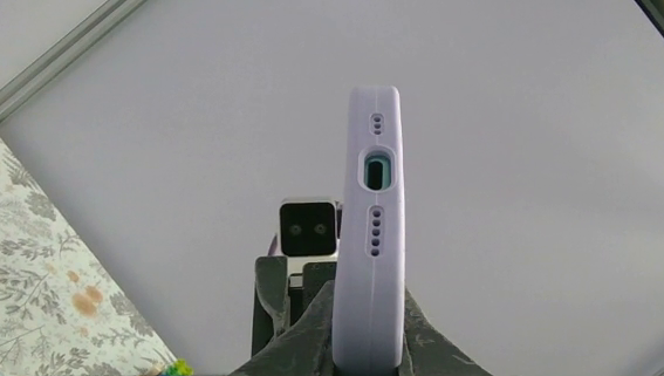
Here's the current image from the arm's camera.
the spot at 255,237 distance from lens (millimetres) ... 850
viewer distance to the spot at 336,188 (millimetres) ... 838
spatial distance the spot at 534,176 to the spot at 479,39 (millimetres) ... 238
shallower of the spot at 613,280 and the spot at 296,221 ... spot at 296,221
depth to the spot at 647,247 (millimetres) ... 768
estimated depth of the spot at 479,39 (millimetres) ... 812
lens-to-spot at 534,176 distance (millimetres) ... 793
